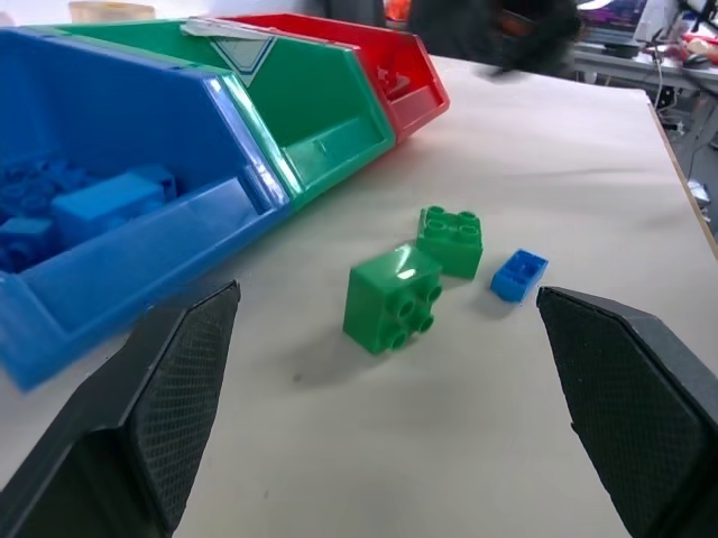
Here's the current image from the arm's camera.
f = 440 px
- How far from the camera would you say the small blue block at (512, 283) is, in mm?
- about 201 mm
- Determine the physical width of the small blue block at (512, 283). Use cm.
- about 1.8 cm
